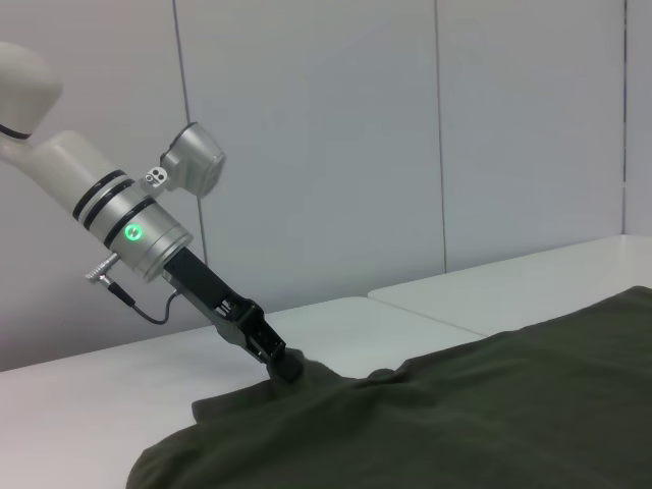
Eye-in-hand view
[request] I need the actual distance from the spot at (214, 413) to the spot at (234, 230), not the on-screen one. No need to be exact. Spell it out.
[reply] Thirty-nine centimetres
[request] If I'm looking through this camera, how far away is the spot at (214, 413)? No need to be exact. Spell it out.
[reply] Fifty centimetres
[request] What distance is the spot at (163, 67) from the camera at? No need to be exact. Spell it out.
[reply] Seventy-nine centimetres
[request] Next: the spot at (372, 444) or the spot at (579, 372), which is closer to the camera?
[reply] The spot at (372, 444)
[request] What's the depth of the spot at (171, 420) in this frame? No need to be exact. Spell it out.
[reply] Fifty-four centimetres
